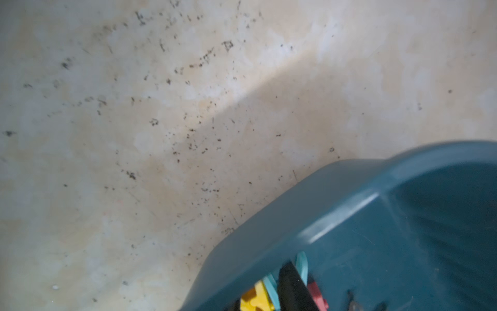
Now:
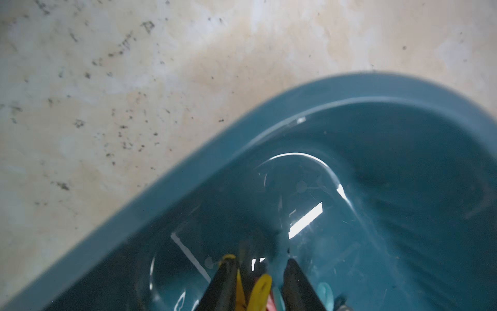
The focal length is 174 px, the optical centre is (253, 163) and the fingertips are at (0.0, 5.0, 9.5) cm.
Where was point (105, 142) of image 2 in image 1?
[174, 141]
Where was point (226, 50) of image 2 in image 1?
[292, 74]
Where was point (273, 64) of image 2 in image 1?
[332, 92]
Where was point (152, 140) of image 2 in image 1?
[215, 144]
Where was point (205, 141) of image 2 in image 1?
[262, 151]
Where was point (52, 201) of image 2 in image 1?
[120, 187]
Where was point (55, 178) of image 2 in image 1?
[125, 167]
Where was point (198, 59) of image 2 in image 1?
[267, 79]
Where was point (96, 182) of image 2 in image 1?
[160, 176]
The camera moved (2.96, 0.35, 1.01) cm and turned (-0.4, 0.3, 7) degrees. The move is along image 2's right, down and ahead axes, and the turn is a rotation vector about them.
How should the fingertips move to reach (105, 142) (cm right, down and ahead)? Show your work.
Same point in image 1: (174, 141)
Lens distortion: small
With the camera's turn undone = (174, 141) rotated by (0.4, -0.3, -7) degrees = (171, 150)
Disparity in x = 171 - 105 = 66 px
Pixels from centre = 171 - 253 = -82 px
Depth = (focal length * move right - pixels from centre * move ahead) / disparity = (174 * 2.96 - (-82) * 1.01) / 66 = (515.04 - (-82.82)) / 66 = 597.86 / 66 = 9.1 cm
Right of the camera = (x - centre x) * depth / focal length = (105 - 253) * 9.1 / 174 = -7.7 cm
Down from the camera = (y - centre y) * depth / focal length = (142 - 163) * 9.1 / 174 = -1.1 cm
From the fingertips = (right, down, depth) - fingertips = (-7.7, -1.1, 9.1) - (0.0, 5.0, 9.5) = (-7.7, -6.1, -0.4) cm
Between the fingers? no
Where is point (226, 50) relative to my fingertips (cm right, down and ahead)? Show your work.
Same point in image 1: (292, 74)
Lens distortion: small
With the camera's turn undone = (292, 74) rotated by (0.4, -0.3, -7) degrees = (280, 69)
Disparity in x = 280 - 226 = 54 px
Pixels from centre = 280 - 253 = 27 px
Depth = (focal length * move right - pixels from centre * move ahead) / disparity = (174 * 2.96 - 27 * 1.01) / 54 = (515.04 - 27.27) / 54 = 487.77 / 54 = 9.0 cm
Right of the camera ~ -1.4 cm
Down from the camera ~ -5.5 cm
From the fingertips = (right, down, depth) - fingertips = (-1.4, -5.5, 9.0) - (0.0, 5.0, 9.5) = (-1.4, -10.5, -0.5) cm
Between the fingers? no
